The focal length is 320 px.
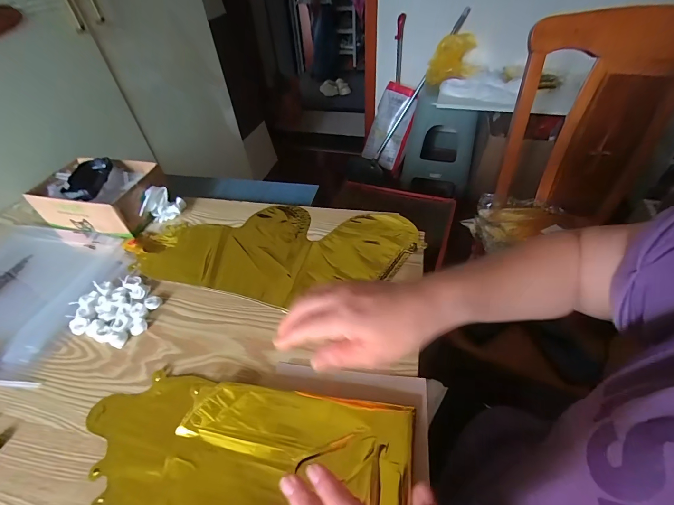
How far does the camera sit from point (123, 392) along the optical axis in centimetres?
35.5

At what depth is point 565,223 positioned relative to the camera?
2.864ft

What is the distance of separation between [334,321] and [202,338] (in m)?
0.22

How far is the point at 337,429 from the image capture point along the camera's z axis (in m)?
0.30

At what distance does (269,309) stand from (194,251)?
0.586ft

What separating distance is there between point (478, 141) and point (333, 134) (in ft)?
4.19

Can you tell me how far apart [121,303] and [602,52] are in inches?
43.07

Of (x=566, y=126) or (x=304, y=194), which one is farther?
(x=566, y=126)

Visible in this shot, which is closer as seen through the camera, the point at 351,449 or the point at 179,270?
the point at 351,449

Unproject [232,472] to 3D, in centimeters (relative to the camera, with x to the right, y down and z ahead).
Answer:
(-9.5, 20.0, 28.9)

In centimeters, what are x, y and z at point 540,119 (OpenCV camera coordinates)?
(106.8, -69.9, 166.6)

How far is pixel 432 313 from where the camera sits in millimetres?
265

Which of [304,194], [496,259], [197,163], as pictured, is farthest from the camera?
[197,163]

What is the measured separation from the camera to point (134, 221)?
0.54 metres

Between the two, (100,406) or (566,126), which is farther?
(566,126)

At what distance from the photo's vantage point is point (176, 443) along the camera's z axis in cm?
31.2

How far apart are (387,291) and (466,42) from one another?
7.067ft

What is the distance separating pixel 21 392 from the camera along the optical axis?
1.195 feet

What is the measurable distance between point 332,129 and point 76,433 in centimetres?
257.4

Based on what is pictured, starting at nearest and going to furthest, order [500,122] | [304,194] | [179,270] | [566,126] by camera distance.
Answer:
[179,270] < [304,194] < [566,126] < [500,122]

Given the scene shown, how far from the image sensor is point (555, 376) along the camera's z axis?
2.172ft

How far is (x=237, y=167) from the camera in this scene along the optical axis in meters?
1.50

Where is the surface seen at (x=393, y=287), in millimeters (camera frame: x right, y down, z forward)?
(50, 31, 282)
